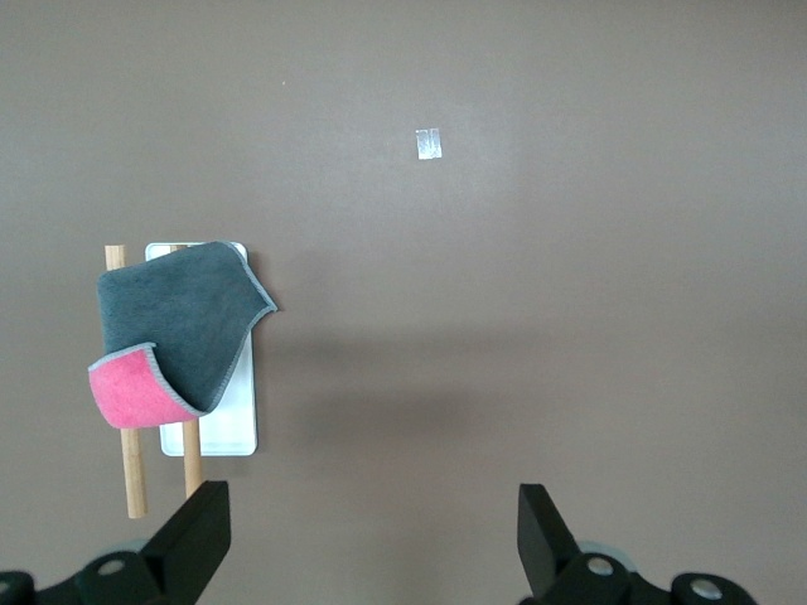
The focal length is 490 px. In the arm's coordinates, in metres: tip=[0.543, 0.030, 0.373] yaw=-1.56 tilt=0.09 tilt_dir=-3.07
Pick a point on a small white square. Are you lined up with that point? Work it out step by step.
Small white square: at (430, 150)
Spot straight below the gripper: (395, 303)
Gap right in the picture ≈ 0.041 m
Gap up in the picture ≈ 0.162 m
Picture right, in the arm's axes = (cos(yaw), sin(yaw)) = (cos(-1.56), sin(-1.56)) = (0.011, -1.000)
Picture up, in the arm's axes = (-sin(yaw), cos(yaw)) = (1.000, 0.011)
Move = gap right × picture right + gap up × picture up = 0.041 × (0.011, -1.000) + 0.162 × (1.000, 0.011) = (0.162, -0.039) m
New position = tip + move = (0.543, 0.030) + (0.162, -0.039) = (0.705, -0.009) m
Distance to move = √(0.162² + (-0.039)²) = 0.167 m
Lined up (within 0.02 m)? 0.167 ≥ 0.02, so no
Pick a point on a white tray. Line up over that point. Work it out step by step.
White tray: at (228, 429)
Spot straight below the gripper: (395, 303)
Gap right in the picture ≈ -0.191 m
Gap up in the picture ≈ -0.137 m
Picture right, in the arm's axes = (cos(yaw), sin(yaw)) = (cos(-1.56), sin(-1.56)) = (0.011, -1.000)
Picture up, in the arm's axes = (-sin(yaw), cos(yaw)) = (1.000, 0.011)
Move = gap right × picture right + gap up × picture up = -0.191 × (0.011, -1.000) + (-0.137) × (1.000, 0.011) = (-0.139, 0.189) m
New position = tip + move = (0.543, 0.030) + (-0.139, 0.189) = (0.404, 0.219) m
Distance to move = √((-0.139)² + 0.189²) = 0.235 m
Already lined up (within 0.02 m)? 0.235 ≥ 0.02, so no
